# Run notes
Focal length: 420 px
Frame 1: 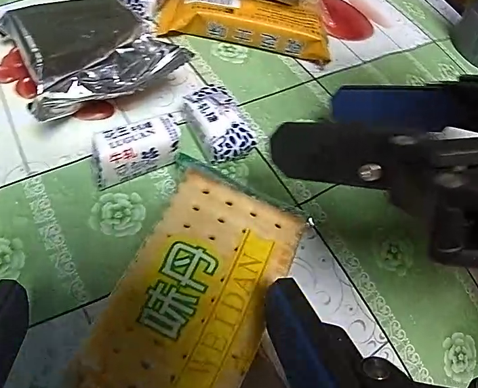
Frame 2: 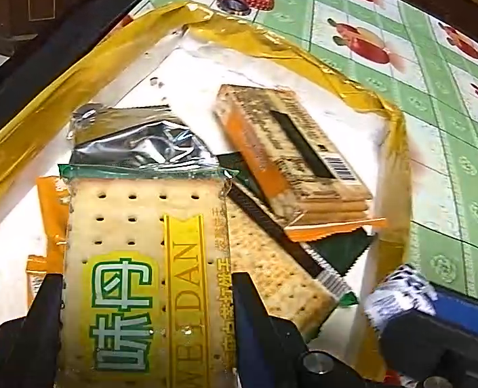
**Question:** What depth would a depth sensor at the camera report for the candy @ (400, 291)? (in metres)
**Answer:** The depth is 0.115 metres.

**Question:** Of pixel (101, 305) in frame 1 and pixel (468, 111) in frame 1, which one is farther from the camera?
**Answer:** Probably pixel (468, 111) in frame 1.

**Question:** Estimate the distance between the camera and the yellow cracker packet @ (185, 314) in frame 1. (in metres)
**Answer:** It's roughly 0.121 metres from the lens.

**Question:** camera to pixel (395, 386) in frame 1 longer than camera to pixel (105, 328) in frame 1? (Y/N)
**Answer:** N.

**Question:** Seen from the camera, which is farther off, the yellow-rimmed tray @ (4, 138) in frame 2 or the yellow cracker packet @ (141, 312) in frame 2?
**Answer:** The yellow-rimmed tray, I'd say.

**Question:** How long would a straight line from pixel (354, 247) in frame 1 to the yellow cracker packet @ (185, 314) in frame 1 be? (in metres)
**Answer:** My estimate is 0.082 metres.

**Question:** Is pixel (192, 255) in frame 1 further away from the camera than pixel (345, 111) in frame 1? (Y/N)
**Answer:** N.

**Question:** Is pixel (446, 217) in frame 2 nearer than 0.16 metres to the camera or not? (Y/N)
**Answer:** N.

